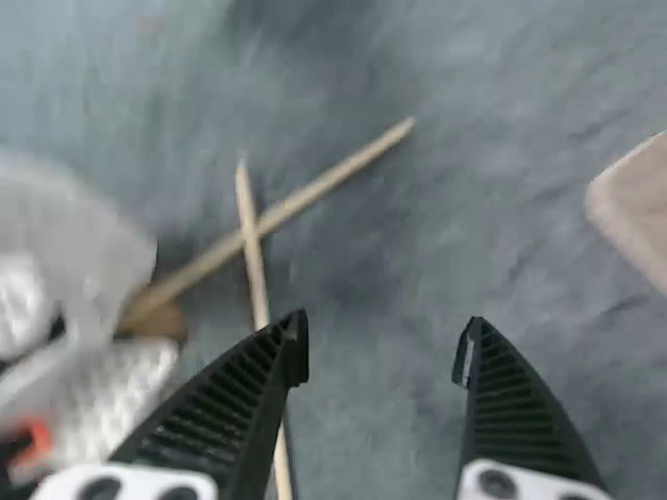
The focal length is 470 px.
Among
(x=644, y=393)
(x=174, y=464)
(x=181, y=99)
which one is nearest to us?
(x=174, y=464)

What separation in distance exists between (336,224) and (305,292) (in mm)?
38

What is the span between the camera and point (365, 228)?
0.24 meters

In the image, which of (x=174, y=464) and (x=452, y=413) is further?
(x=452, y=413)

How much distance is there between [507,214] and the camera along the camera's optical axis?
0.24 metres

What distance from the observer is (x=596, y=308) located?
0.22m

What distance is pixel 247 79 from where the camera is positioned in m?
0.27

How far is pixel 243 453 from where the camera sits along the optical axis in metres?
0.08

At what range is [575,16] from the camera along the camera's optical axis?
10.66 inches

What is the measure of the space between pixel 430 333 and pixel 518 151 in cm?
10.7

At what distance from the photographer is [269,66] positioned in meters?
0.27

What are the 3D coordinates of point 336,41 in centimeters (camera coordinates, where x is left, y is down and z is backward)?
(0.4, -12.1, -27.2)

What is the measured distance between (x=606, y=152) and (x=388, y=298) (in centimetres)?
13.7

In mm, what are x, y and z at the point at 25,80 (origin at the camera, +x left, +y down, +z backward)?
(184, -98, -271)

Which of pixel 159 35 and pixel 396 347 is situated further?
pixel 159 35

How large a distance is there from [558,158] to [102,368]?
0.792 ft

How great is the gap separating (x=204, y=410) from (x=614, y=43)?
28.6cm

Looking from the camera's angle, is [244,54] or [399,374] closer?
[399,374]

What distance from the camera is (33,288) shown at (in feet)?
0.52

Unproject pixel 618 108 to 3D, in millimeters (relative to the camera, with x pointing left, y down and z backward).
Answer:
(-146, -75, -250)

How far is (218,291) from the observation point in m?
0.23

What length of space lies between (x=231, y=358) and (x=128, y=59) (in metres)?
0.23

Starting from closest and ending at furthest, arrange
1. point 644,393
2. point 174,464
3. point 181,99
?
point 174,464 < point 644,393 < point 181,99
